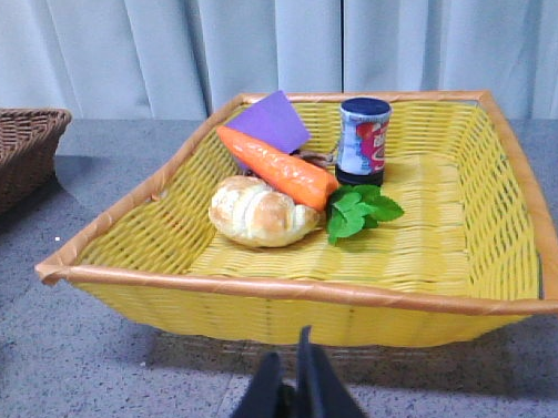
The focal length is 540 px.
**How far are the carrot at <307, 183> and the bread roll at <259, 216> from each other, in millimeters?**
Roughly 65 millimeters.

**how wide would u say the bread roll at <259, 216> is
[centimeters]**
Somewhere near 4.9 centimeters.

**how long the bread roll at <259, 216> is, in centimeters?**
Roughly 7.9 centimeters.

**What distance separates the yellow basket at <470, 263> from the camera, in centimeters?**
About 40.9 centimeters.

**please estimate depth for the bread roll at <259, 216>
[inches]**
16.7 inches, roughly.

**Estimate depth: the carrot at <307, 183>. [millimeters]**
Around 467 millimeters.

